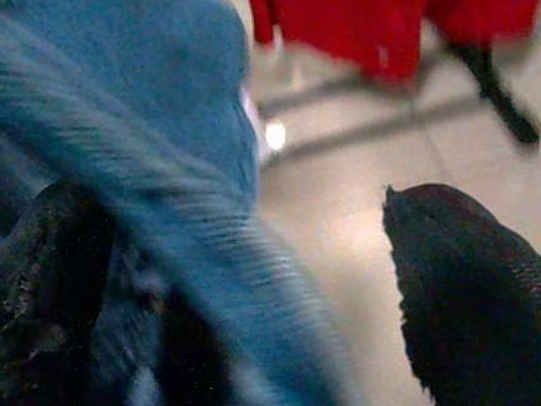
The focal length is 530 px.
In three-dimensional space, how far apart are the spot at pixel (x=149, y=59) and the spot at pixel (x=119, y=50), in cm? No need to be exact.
Approximately 1cm.
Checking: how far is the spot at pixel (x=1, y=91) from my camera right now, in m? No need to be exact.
Approximately 0.07m.
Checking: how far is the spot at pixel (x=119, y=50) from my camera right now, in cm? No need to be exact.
Approximately 12cm.
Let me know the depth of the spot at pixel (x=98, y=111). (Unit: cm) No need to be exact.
Approximately 7cm.
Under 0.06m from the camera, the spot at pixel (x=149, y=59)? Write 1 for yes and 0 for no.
0
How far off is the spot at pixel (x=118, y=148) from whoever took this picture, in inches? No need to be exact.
Approximately 3in.
